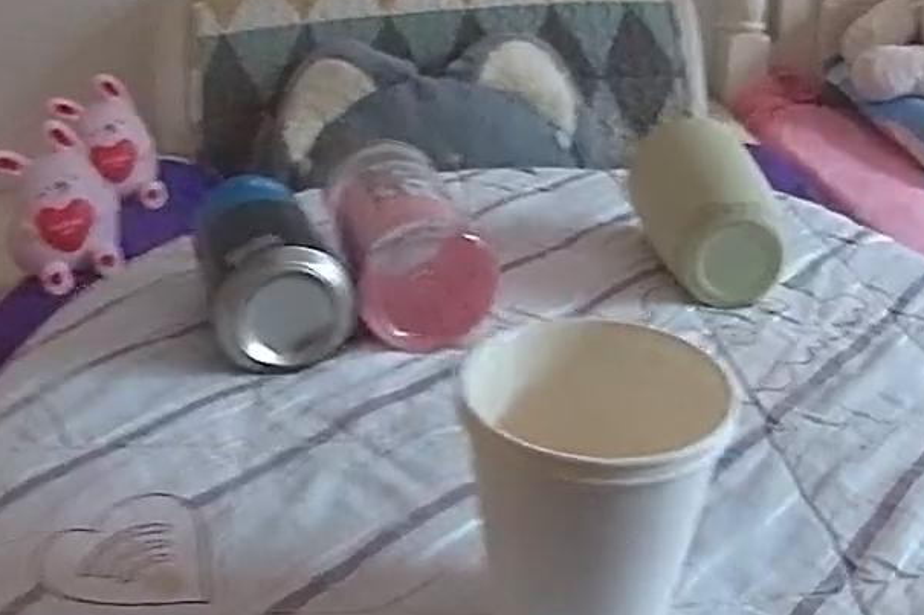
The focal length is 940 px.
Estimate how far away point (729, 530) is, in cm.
32.4
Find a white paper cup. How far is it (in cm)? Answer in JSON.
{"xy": [599, 495], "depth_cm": 22.0}
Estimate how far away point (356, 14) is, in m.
1.184
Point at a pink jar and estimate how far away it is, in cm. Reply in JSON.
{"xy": [416, 273], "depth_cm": 43.3}
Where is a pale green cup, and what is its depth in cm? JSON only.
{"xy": [709, 212], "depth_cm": 44.6}
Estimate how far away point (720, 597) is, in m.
0.297
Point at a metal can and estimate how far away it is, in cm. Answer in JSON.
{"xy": [274, 296], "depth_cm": 41.8}
